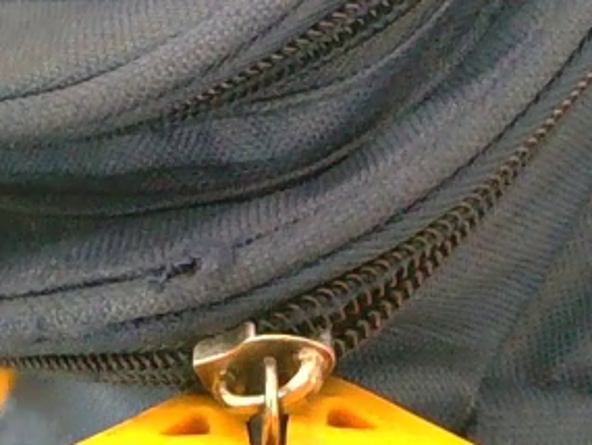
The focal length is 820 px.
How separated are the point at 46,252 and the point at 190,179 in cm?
2.0

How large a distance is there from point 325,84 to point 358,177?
11 mm

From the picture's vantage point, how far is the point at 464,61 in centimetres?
9.2

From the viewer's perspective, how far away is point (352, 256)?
3.42 inches

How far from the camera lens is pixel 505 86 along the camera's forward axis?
3.52 inches

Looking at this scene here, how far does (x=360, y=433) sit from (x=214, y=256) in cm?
2.3

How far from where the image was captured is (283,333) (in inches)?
3.39

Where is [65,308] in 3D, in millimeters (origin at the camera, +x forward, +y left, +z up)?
(92, 26, -9)

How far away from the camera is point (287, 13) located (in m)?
0.08

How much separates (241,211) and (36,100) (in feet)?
0.08

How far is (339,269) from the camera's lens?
87 millimetres

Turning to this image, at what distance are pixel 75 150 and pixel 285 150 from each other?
0.078 feet

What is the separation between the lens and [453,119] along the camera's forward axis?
89mm

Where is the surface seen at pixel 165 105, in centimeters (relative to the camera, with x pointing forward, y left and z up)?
(8.5, 1.4, 1.2)

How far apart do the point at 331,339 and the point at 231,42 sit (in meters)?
0.03

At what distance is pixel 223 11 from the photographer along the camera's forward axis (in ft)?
0.27

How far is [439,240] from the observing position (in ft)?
0.30

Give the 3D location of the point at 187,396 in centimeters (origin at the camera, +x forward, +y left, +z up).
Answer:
(9.1, 1.2, -1.8)
